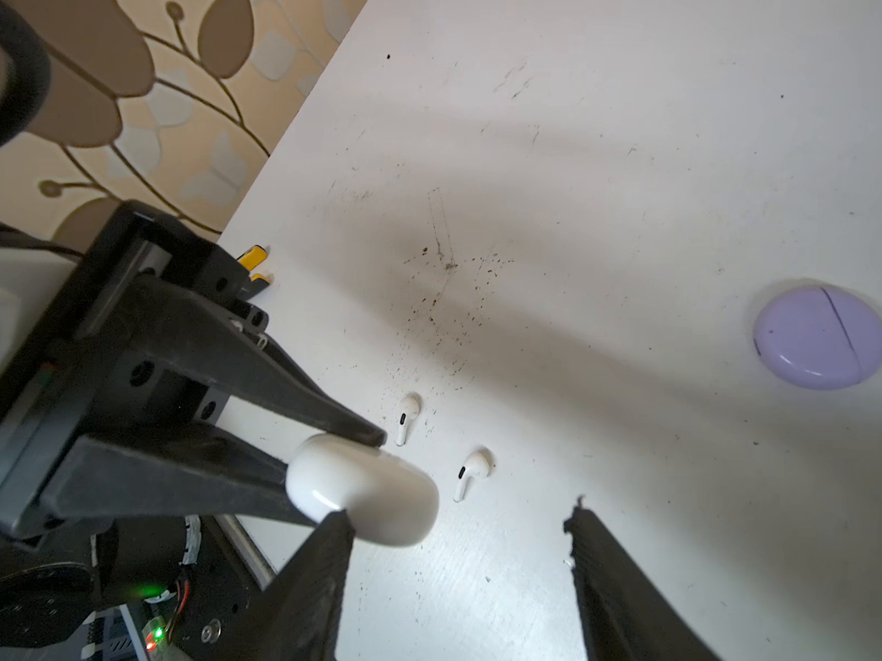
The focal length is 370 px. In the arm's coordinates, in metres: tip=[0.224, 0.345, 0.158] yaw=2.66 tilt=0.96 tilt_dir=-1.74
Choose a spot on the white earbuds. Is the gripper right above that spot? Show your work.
White earbuds: pixel (468, 472)
Spot straight below the gripper: (556, 512)
Offset right in the image ≈ -0.055 m
Offset up in the image ≈ 0.022 m
Image right, in the arm's axes = (cos(yaw), sin(yaw)) = (cos(2.66), sin(2.66)) = (-0.886, 0.463)
Image up, in the arm's axes = (-sin(yaw), cos(yaw)) = (-0.463, -0.886)
Move = offset right · image right + offset up · image up = -0.055 · (-0.886, 0.463) + 0.022 · (-0.463, -0.886) = (0.039, -0.045) m
New position = tip + move = (0.224, 0.345) + (0.039, -0.045) = (0.263, 0.300) m
Length of the move = √(0.039² + (-0.045)²) = 0.060 m
Lined up (within 0.02 m)? 0.060 ≥ 0.02, so no
